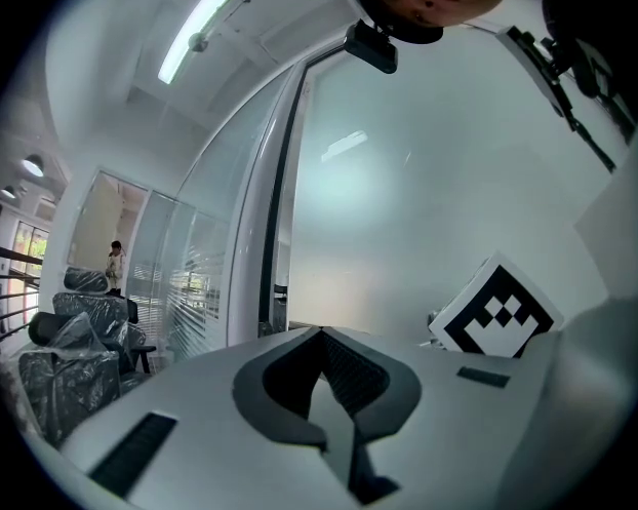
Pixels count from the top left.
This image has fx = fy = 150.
Prompt: At what distance from the camera does the spot at pixel (250, 301) appear (cm)?
Response: The spot at pixel (250, 301) sits about 22.9 centimetres away.

Prompt: Is it the spot at pixel (270, 138) or the spot at pixel (265, 312) that's closer to the camera?
Response: The spot at pixel (265, 312) sits closer.

Prompt: Let me know the depth of the spot at pixel (241, 295). Measure in cm.
Response: 22.5 centimetres from the camera.

Prompt: The spot at pixel (250, 301) from the spot at pixel (273, 213), distance (cm)?
Response: The distance is about 17.7 centimetres.

Prompt: Judging from the image, how far is the spot at pixel (267, 157) from the spot at pixel (255, 275) (cm)?
Response: The distance is about 25.6 centimetres.

